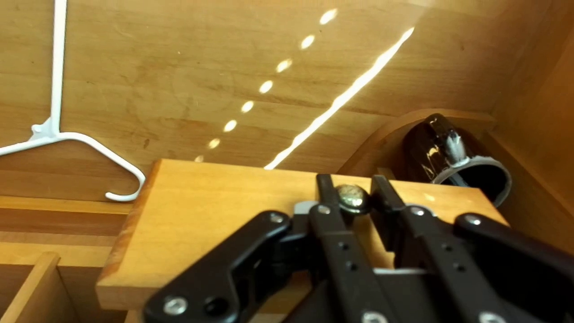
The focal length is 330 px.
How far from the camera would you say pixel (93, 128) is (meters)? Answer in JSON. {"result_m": 0.346}
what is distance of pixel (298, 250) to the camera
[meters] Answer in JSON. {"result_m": 0.120}
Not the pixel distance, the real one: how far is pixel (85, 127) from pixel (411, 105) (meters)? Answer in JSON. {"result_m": 0.344}
